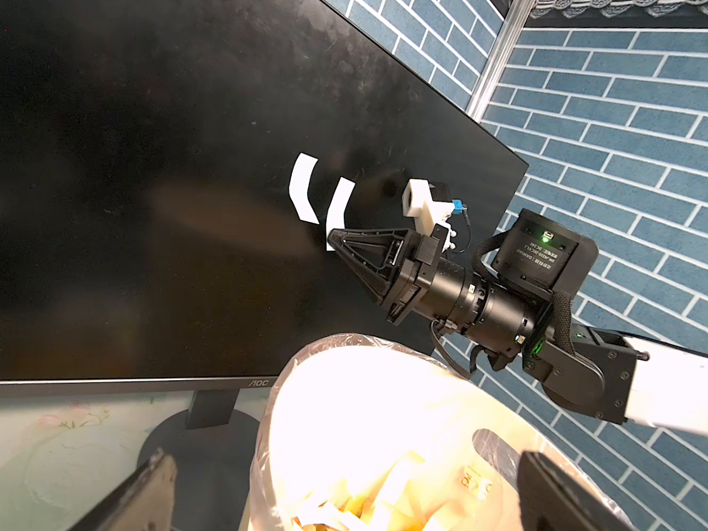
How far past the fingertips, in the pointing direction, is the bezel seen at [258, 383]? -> 0.248 metres
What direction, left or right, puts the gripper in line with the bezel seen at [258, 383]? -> left
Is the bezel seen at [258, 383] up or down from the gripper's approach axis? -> down
